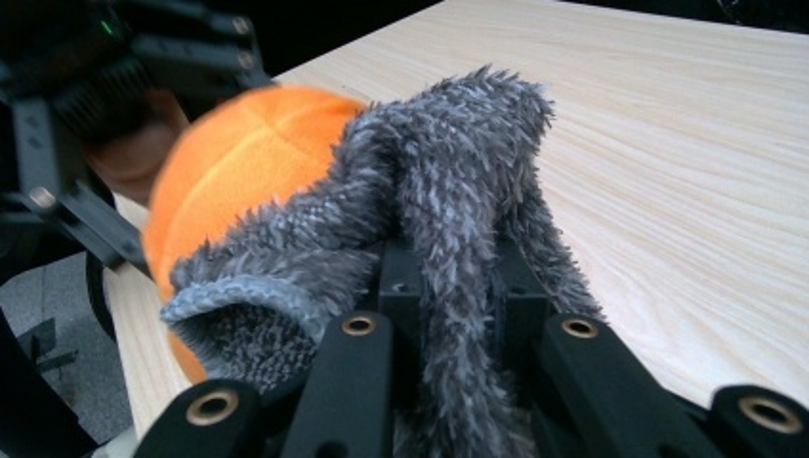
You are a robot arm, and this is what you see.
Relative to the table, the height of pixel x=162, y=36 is 15.9cm.
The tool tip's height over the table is 11.7cm.
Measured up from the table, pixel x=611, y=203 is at 0.0cm.
